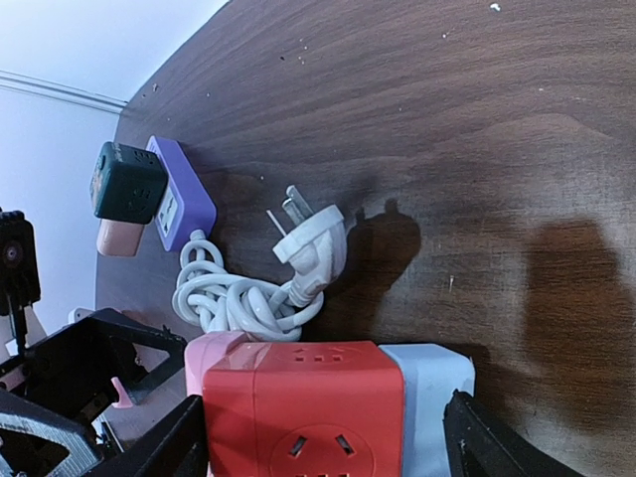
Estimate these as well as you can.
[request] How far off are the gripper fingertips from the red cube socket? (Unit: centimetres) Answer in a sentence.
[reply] Measured from the fingertips, the red cube socket is 1.4 cm away.
